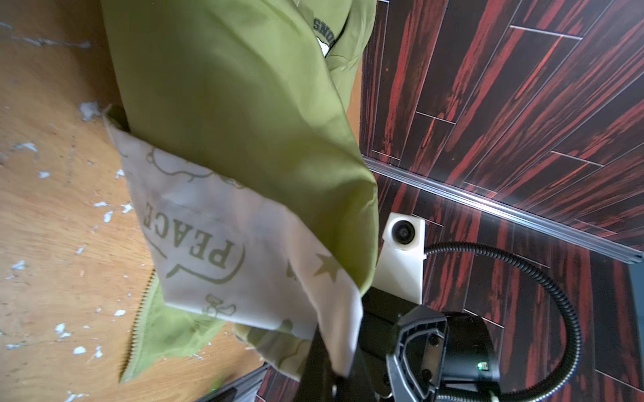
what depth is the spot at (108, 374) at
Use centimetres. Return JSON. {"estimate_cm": 19.7}
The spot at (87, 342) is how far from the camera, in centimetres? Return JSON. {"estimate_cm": 17.2}
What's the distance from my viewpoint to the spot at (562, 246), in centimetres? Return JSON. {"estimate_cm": 74.9}
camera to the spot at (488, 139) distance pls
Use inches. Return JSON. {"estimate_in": 23.7}
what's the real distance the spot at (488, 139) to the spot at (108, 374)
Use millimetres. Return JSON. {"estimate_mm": 792}
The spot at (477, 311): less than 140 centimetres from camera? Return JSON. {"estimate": true}
